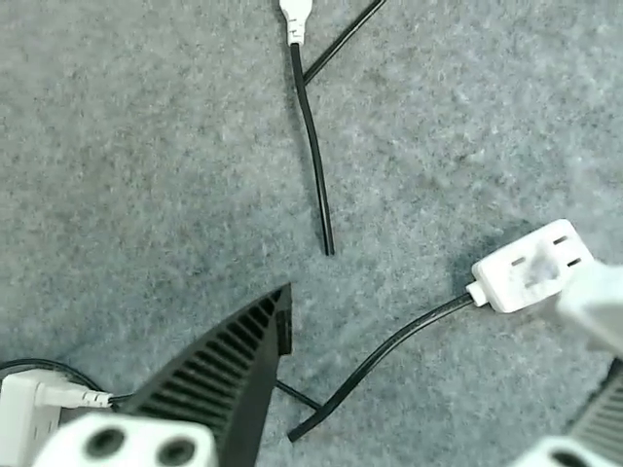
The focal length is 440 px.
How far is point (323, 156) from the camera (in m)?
0.256
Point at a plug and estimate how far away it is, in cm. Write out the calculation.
Pixel: (531, 269)
Endpoints: (514, 242), (543, 298)
Span in the image = sqrt((543 - 514)**2 + (298 - 242)**2) = 63 px
Physical span ~ 2.9 cm
Distance from the camera = focal length * physical span / span in the image = 440 * 2.9 / 63 = 20.3 cm
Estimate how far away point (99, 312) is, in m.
0.269
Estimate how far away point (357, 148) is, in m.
0.252
